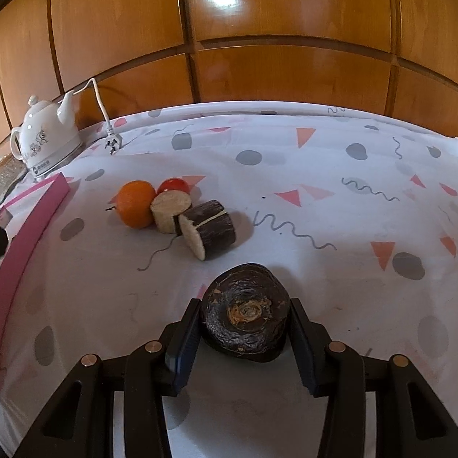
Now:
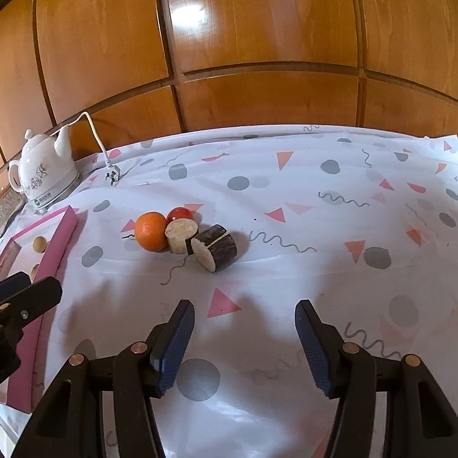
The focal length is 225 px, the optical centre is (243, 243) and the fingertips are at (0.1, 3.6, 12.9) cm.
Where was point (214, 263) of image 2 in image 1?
[203, 248]
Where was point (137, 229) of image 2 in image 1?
[119, 199]
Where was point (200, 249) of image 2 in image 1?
[188, 229]
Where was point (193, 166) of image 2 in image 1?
[200, 136]
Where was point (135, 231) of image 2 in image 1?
[117, 202]
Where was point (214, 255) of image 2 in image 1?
[204, 238]
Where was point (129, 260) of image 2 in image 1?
[107, 237]
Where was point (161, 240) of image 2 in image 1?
[145, 215]
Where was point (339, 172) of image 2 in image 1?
[367, 159]
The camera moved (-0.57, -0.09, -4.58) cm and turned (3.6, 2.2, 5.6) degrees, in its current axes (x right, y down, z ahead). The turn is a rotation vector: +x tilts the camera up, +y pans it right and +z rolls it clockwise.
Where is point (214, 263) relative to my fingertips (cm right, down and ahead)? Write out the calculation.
Match in image 1: (203, 248)
Lens distortion: small
Without the rotation = (203, 248) rotated by (-3.6, -2.2, -5.6) degrees = (195, 267)
Shift in x = 195 - 214 = -19 px
Pixels from centre = 195 - 243 = -48 px
Depth = (focal length · move right - pixels from centre · move ahead) / shift = (225 · (-0.57) - (-48) · (-4.58)) / (-19) = (-128.25 - 219.84) / (-19) = -348.09 / (-19) = 18.3 cm
Right of the camera = (x - centre x) · depth / focal length = (214 - 243) · 18.3 / 225 = -2.4 cm
Down from the camera = (y - centre y) · depth / focal length = (263 - 243) · 18.3 / 225 = 1.6 cm
Offset = (right, down, depth) - fingertips = (-2.4, 1.6, 18.3) - (0.1, 3.6, 12.9) = (-2.5, -2.0, 5.4) cm
If I closed now, would that point be between the fingertips? no
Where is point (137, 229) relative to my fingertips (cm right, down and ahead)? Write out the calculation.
Match in image 1: (119, 199)
Lens distortion: too large to triangulate
Depth ≈ 20.6 cm
Right of the camera ≈ -10.6 cm
Down from the camera ≈ -1.4 cm
Offset = (right, down, depth) - fingertips = (-10.6, -1.4, 20.6) - (0.1, 3.6, 12.9) = (-10.7, -5.0, 7.7) cm
If I closed now, would that point be between the fingertips? no
